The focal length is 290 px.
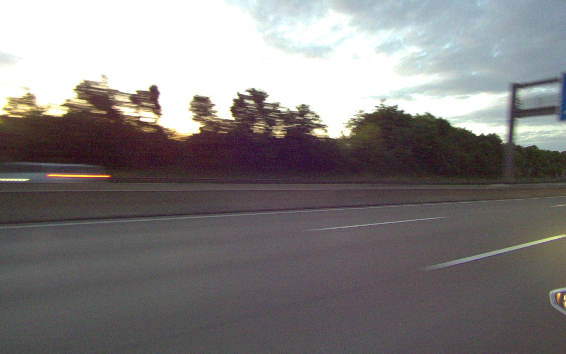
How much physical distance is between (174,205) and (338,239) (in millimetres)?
6022

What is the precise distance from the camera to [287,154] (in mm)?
43414

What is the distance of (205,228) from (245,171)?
1216 inches

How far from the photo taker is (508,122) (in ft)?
92.4

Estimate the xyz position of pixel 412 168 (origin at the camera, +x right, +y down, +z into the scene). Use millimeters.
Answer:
(26557, -2157, 60532)

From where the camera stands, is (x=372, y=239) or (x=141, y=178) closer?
(x=372, y=239)

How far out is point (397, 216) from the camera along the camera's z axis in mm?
11076

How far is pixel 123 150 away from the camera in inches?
1234

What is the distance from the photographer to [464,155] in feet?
228

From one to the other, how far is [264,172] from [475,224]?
105ft

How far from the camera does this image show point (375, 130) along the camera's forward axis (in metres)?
53.8

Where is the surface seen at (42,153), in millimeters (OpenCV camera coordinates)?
(-24272, -2474, 28955)

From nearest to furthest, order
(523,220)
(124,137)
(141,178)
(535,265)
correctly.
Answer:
(535,265) < (523,220) < (141,178) < (124,137)

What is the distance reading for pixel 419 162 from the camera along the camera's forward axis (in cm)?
6256

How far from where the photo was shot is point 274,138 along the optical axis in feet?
140

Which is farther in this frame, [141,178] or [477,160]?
[477,160]

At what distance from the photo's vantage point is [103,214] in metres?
8.87

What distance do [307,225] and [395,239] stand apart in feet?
8.45

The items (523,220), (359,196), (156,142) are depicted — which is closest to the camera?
(523,220)

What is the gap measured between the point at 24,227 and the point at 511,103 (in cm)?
3593

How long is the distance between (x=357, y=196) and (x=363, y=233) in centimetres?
735

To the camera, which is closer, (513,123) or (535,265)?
(535,265)

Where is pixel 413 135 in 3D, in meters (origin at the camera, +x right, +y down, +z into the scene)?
(26.50, -8.65, 59.94)
